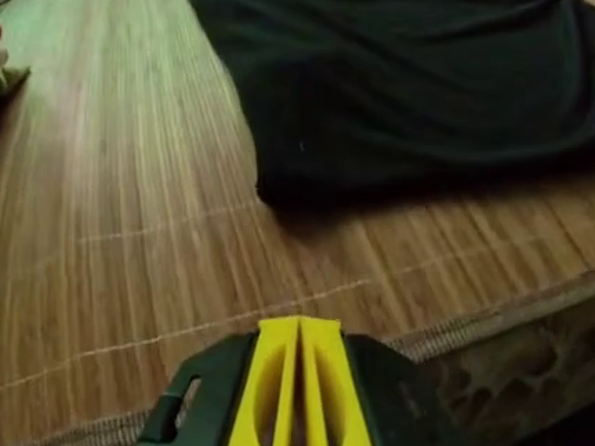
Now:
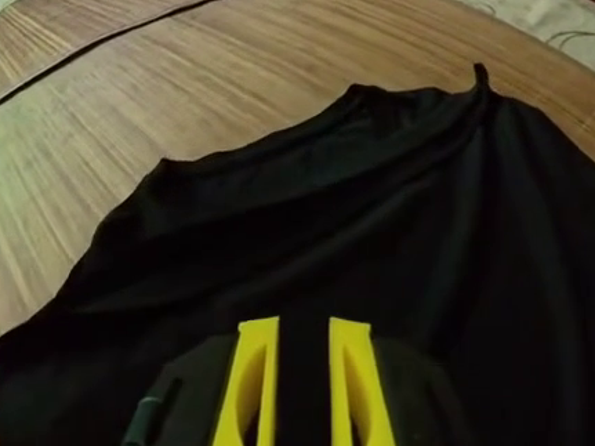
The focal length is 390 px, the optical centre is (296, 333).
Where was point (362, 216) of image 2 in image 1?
[508, 45]
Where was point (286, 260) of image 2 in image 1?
[448, 40]
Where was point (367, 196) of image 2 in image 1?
[515, 39]
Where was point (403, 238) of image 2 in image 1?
[536, 64]
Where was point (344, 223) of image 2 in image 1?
[495, 42]
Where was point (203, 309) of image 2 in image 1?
[380, 39]
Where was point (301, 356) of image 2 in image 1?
[446, 76]
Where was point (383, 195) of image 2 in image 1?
[526, 44]
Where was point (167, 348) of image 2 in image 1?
[348, 42]
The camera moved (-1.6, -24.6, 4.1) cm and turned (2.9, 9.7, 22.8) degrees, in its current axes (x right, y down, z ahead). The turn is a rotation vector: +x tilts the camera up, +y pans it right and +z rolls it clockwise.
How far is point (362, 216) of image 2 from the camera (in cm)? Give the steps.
In image 1: (508, 45)
Lens distortion: too large to triangulate
Depth by eye ≈ 30.9 cm
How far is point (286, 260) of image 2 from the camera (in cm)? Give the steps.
In image 1: (448, 40)
Lens distortion: too large to triangulate
Depth by eye ≈ 29.3 cm
